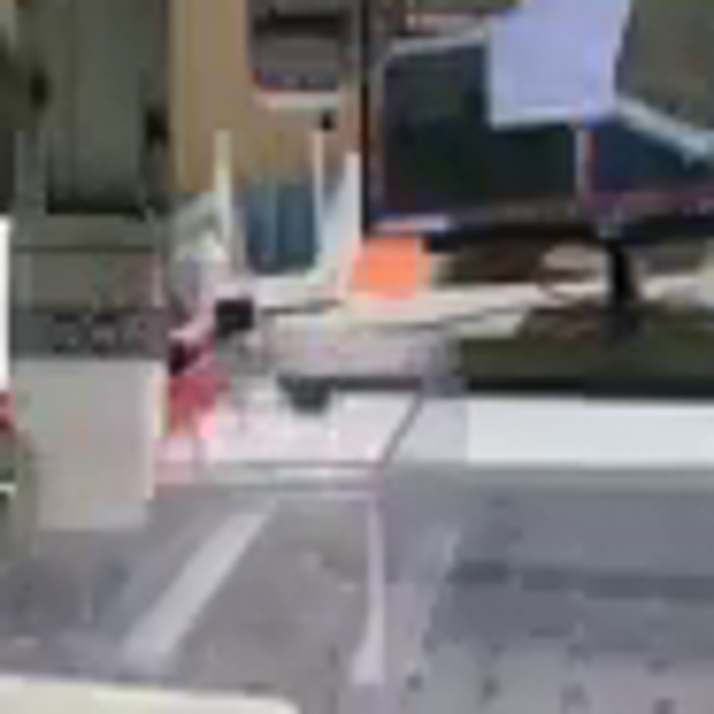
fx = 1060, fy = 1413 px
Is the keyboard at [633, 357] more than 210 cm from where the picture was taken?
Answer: no
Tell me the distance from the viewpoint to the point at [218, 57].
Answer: Around 299 cm.
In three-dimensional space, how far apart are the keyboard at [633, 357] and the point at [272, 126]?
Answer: Roughly 211 cm in a straight line.
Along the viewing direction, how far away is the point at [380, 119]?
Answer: Somewhere near 119 cm.
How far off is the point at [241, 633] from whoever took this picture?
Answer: Approximately 30 cm.
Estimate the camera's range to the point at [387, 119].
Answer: The camera is 119 cm from the point at [387, 119].
